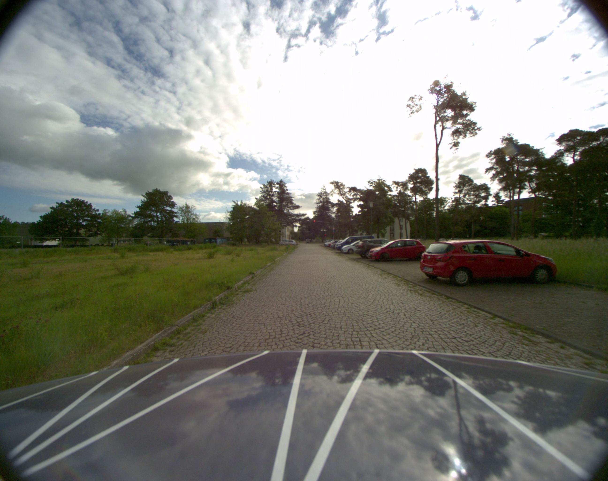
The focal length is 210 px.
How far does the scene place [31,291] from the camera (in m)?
6.88

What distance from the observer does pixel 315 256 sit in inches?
843

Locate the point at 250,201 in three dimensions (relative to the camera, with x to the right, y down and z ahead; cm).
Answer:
(-1220, -913, 4751)

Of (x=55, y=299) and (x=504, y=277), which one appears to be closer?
(x=55, y=299)

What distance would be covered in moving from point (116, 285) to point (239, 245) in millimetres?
33238

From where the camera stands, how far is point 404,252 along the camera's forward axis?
14.3 m

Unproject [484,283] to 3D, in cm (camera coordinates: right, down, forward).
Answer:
(570, 129, 679)

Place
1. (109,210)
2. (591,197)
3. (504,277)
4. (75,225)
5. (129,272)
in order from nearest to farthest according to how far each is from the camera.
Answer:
1. (504,277)
2. (129,272)
3. (591,197)
4. (75,225)
5. (109,210)

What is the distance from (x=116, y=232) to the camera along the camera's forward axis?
69981 millimetres

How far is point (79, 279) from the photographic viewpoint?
30.7 feet

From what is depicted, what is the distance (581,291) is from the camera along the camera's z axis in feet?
20.5

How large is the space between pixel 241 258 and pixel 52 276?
34.2 ft

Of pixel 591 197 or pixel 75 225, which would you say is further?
pixel 75 225

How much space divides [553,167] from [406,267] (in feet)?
164

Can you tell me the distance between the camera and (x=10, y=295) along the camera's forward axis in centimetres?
582

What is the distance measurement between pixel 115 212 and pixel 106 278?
8468 cm

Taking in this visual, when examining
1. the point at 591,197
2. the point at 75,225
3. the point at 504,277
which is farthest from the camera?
the point at 75,225

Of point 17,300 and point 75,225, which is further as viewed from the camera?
point 75,225

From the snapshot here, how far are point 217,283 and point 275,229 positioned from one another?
41.1 meters

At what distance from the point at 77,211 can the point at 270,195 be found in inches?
2559

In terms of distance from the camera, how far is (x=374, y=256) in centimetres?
1461

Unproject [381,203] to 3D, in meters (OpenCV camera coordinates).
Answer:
(20.93, -10.60, 58.13)

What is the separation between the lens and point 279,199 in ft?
238
